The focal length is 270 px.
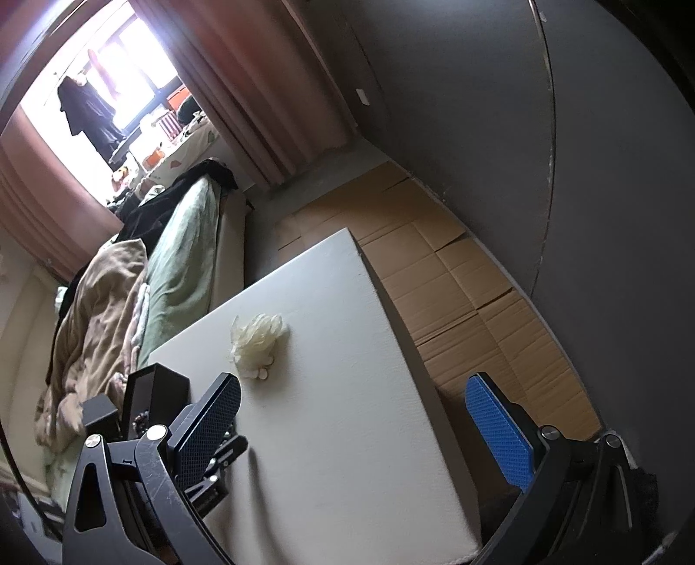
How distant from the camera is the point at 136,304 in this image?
53.0 cm

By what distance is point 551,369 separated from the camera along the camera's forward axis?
0.488 metres

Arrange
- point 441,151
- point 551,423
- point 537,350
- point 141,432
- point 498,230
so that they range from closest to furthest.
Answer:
point 141,432, point 551,423, point 537,350, point 498,230, point 441,151

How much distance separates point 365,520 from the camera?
151mm

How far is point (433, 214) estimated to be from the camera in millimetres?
903

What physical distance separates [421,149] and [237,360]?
2.838 feet

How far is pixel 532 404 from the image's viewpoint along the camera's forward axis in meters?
0.471

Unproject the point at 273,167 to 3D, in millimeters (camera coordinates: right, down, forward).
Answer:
(-451, -767, 1385)

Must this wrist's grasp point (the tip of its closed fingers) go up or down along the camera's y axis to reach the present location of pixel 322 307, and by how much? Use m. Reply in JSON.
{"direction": "up", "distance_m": 0.027}

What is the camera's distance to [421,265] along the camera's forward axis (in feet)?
2.654

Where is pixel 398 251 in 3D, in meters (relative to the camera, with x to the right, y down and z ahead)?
(0.157, -0.159, 0.878)

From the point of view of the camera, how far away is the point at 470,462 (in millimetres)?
472

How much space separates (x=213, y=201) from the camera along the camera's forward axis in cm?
100.8

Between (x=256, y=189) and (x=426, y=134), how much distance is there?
128.7 centimetres

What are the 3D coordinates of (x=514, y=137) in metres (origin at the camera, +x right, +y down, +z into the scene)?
(0.290, -0.287, 0.345)

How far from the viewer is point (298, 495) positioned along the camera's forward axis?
182 millimetres

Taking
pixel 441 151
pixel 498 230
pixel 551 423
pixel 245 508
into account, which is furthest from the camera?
pixel 441 151

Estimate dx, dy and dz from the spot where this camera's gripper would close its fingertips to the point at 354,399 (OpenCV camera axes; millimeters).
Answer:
(2, 46, 82)

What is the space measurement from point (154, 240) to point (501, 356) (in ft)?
3.895

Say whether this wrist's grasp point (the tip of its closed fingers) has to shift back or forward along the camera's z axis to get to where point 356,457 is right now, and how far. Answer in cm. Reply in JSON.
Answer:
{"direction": "forward", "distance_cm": 5.4}

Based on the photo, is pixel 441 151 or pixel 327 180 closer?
pixel 441 151

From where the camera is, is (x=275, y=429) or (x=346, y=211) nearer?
(x=275, y=429)

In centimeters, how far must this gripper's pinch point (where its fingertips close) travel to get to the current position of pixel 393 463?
9.8

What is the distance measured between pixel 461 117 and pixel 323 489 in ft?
2.245

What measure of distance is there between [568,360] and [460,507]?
1.854 ft

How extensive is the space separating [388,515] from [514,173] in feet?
1.850

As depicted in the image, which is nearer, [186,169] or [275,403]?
[275,403]
